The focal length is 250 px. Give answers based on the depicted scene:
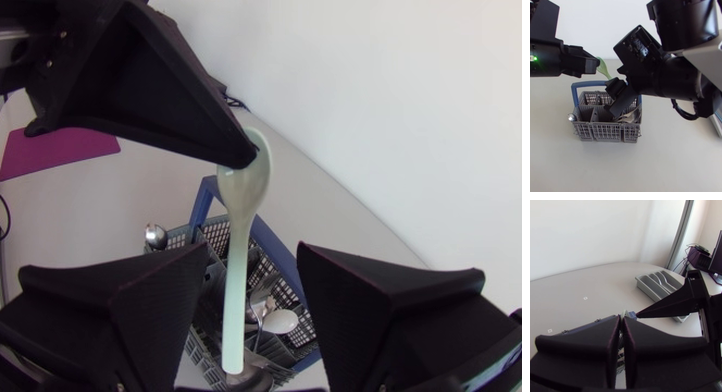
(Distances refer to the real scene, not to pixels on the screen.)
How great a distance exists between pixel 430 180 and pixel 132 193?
739 millimetres

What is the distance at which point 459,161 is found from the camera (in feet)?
1.599

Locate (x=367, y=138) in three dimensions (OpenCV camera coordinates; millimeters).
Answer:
(315, -166, 673)

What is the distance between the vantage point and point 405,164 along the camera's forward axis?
0.607m

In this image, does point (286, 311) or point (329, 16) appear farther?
point (329, 16)

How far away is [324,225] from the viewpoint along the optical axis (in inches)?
23.40

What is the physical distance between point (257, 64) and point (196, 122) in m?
0.951

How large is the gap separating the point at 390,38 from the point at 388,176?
15.96 inches

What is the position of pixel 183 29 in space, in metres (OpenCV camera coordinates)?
(-0.477, -1.025, 1.217)

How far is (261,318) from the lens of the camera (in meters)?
0.242

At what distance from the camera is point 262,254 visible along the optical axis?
0.341m

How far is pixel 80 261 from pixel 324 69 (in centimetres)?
81.9

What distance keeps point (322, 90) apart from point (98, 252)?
0.755m

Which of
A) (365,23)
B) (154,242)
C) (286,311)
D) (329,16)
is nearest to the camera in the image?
(286,311)

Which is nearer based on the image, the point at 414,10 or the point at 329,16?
the point at 414,10

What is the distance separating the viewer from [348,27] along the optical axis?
596mm

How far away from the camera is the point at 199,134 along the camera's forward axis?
3.57 inches

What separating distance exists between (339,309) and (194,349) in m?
0.229

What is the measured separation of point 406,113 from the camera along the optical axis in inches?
22.30

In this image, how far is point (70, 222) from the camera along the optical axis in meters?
0.358

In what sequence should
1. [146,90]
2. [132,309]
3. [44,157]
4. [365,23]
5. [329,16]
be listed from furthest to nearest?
[329,16] > [365,23] > [44,157] > [146,90] > [132,309]

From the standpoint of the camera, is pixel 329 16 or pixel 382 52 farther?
pixel 329 16

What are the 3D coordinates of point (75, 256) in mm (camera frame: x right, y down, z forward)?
(-309, 106, 320)
